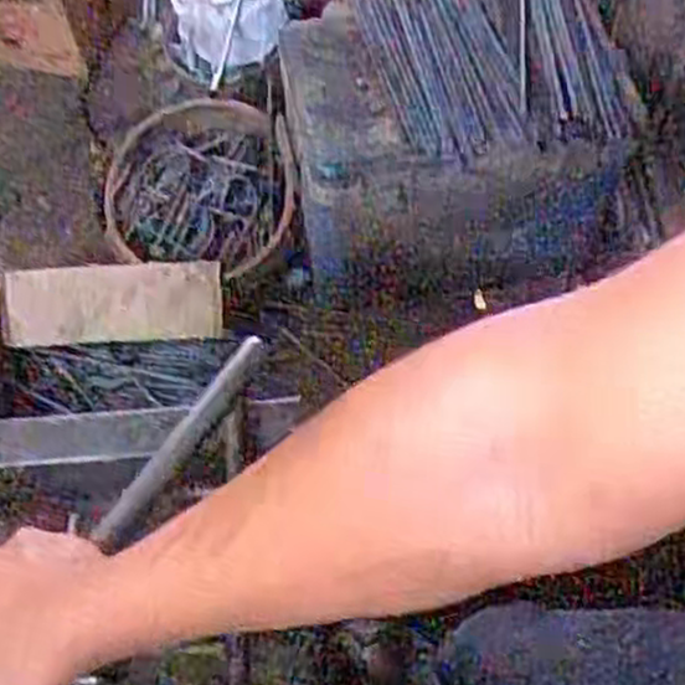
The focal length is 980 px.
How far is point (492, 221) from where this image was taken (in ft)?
4.661

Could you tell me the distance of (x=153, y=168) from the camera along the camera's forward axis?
1557 millimetres

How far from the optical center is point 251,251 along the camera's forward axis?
157.1cm

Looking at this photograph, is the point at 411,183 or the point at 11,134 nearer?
the point at 411,183

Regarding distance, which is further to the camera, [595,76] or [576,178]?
[576,178]

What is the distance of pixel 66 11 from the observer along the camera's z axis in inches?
71.55

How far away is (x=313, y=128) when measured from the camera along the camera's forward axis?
138.2cm

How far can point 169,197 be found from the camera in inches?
61.38

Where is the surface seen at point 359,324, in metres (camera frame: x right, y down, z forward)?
(0.027, -0.029, 1.584)

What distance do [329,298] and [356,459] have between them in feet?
4.259

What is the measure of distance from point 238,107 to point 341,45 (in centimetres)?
26.8

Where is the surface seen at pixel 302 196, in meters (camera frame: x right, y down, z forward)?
(-0.062, -0.225, 1.506)

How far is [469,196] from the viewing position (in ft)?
4.644

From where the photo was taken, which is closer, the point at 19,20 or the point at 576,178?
the point at 576,178

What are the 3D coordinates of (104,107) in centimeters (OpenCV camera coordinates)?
(-45.1, -44.6, 185.2)

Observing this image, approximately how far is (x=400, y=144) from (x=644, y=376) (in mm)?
1128

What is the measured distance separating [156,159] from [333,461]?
4.325 ft

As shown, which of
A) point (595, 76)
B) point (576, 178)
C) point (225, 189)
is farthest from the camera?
point (225, 189)

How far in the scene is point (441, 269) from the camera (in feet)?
5.000

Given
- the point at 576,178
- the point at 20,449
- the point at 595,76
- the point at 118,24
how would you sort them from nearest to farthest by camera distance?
the point at 20,449, the point at 595,76, the point at 576,178, the point at 118,24

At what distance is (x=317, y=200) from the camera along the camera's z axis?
4.823ft

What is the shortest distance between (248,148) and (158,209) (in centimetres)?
17.5

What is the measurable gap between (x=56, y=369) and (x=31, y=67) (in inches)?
27.79
